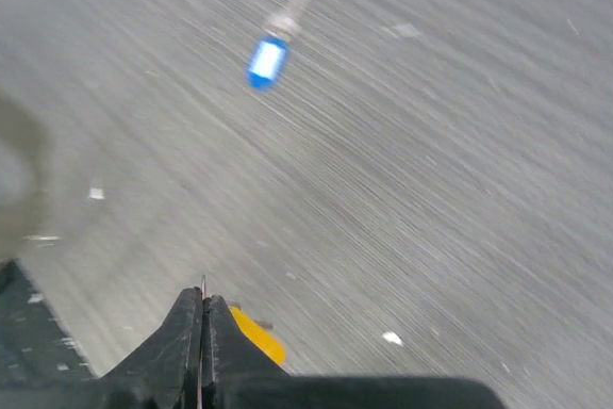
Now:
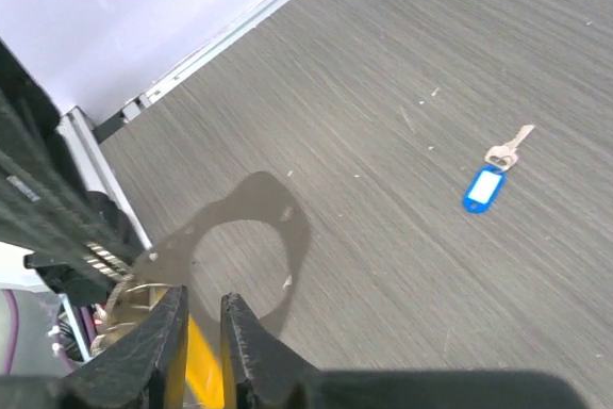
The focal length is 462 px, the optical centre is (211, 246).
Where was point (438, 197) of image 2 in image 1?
[227, 79]
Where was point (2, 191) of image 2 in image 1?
moved
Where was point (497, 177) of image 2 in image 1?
[278, 48]
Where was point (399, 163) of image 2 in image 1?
[190, 52]
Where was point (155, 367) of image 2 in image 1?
on the gripper
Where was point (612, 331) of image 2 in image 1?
[380, 177]
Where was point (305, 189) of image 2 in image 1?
[106, 96]
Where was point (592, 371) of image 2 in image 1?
[364, 219]
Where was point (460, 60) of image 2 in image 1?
out of view
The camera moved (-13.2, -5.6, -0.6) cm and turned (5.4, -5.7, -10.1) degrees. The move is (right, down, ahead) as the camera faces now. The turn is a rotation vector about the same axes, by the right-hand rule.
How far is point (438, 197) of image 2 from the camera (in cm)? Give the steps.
In image 1: (227, 79)
Lens distortion: small
Without the rotation = (227, 79) rotated by (-5.4, 5.7, 10.1) degrees = (297, 134)
Disparity in x = 297 - 438 = -141 px
Pixels from centre = 297 - 211 = 86 px
Depth = (focal length * move right - pixels from centre * move ahead) / disparity = (462 * (-13.2) - 86 * (-0.6)) / (-141) = (-6098.4 - (-51.6)) / (-141) = -6046.8 / (-141) = 42.9 cm
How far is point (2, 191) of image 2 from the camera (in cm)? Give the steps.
In image 1: it moved, so can't triangulate
Estimated depth: about 13.3 cm
